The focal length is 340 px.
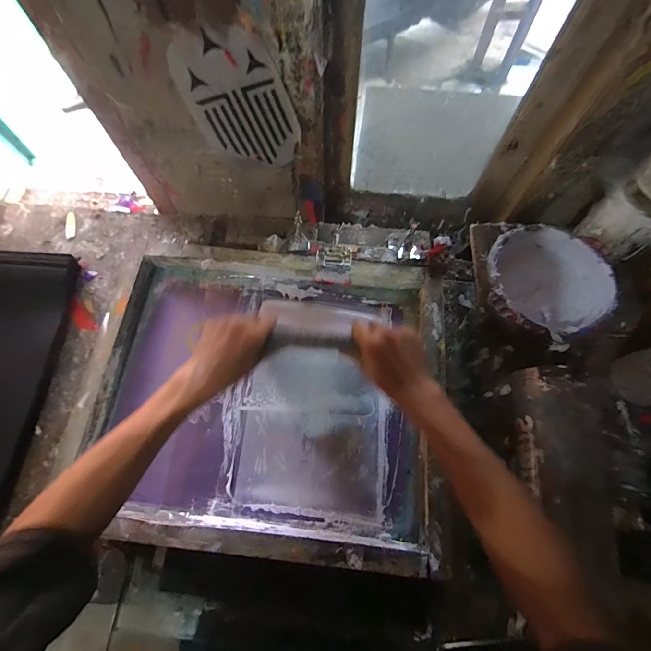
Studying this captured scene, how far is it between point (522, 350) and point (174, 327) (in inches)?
24.18

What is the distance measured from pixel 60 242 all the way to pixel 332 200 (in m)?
0.585

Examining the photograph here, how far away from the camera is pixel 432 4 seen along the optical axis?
5.825 ft

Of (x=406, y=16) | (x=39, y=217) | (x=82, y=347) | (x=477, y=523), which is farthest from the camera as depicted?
(x=406, y=16)

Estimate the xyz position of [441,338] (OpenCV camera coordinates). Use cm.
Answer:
(18.6, 2.1, 54.8)

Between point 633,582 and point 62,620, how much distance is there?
71.1cm

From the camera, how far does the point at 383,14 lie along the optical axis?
5.837ft

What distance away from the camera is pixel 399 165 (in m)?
0.910

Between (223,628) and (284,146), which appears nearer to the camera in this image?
(223,628)

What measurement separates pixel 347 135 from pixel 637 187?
0.481 metres

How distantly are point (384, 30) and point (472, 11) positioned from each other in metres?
0.483

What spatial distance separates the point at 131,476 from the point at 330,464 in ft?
0.879

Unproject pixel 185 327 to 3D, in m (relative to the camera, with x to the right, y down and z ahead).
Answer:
(-0.252, 0.003, 0.614)

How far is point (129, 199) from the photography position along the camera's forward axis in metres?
0.893

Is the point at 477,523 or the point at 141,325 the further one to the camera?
the point at 141,325

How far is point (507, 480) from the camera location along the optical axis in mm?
338

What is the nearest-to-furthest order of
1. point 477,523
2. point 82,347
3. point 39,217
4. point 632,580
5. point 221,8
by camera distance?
point 477,523 → point 221,8 → point 632,580 → point 82,347 → point 39,217

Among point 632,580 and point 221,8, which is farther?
point 632,580

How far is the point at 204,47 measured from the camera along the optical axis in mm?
467

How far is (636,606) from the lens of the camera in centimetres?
47.5

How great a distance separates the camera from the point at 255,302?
624 millimetres

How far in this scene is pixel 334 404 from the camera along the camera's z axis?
1.825ft

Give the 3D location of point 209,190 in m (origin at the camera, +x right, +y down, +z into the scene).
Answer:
(-0.244, -0.284, 0.722)
